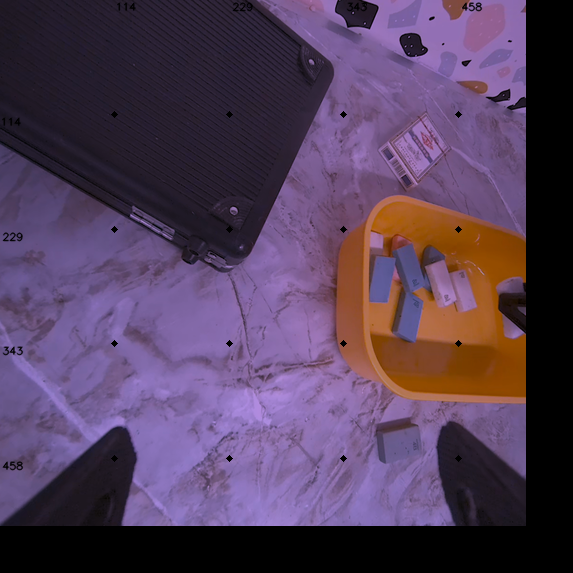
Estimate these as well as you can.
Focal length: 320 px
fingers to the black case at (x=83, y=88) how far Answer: ~23.1 cm
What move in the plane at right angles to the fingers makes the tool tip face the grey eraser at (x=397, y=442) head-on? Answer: 10.4 cm right; 18.8 cm down
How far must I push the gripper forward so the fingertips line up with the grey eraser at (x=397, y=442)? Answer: ~13.1 cm
